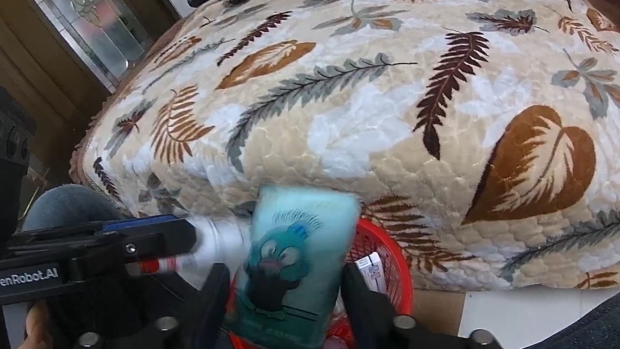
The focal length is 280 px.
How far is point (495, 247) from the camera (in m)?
0.236
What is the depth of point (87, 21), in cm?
76.6
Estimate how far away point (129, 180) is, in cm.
47.3
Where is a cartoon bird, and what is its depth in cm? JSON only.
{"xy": [292, 272], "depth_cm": 11.1}
